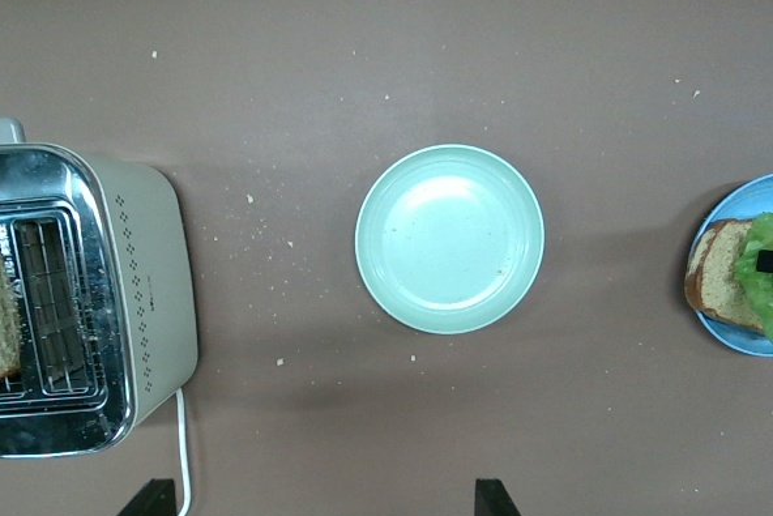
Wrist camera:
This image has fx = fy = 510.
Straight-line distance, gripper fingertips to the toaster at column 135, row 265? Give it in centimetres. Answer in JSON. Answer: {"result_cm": 32.0}
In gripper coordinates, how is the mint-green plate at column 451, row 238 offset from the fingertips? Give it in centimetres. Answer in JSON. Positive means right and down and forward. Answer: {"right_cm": 10.9, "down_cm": -9.3, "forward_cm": 39.4}
